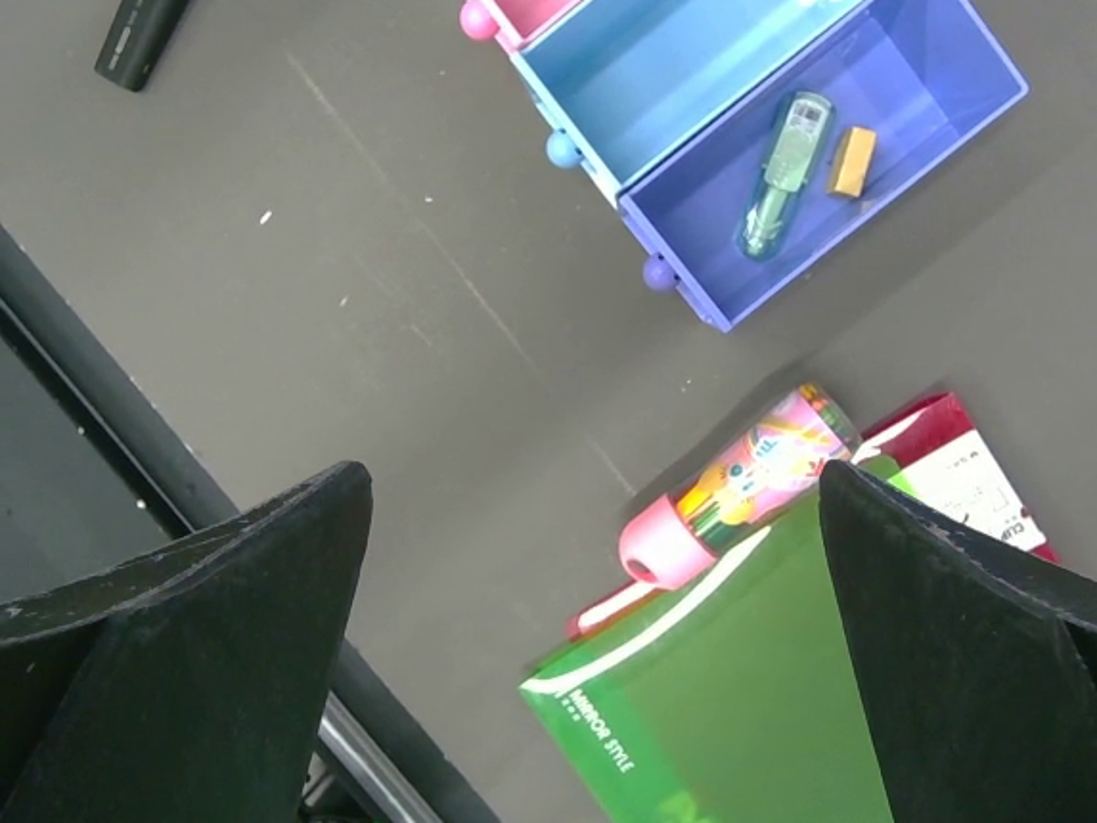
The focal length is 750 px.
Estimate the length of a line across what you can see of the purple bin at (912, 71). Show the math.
Physical span ≈ 18.0 cm
Edges: (649, 281), (981, 19)
Apparent span = √((981 - 649)² + (281 - 19)²) = 423 px
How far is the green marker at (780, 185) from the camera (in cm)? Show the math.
Physical span ≈ 8.6 cm
Edges: (750, 257), (819, 95)
Apparent span = √((819 - 750)² + (257 - 95)²) = 176 px
Depth = focal length · physical span / apparent span = 750 · 8.6 / 176 = 36.6 cm
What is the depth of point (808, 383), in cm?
40.2
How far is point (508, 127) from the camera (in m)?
0.396
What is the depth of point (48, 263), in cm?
41.1
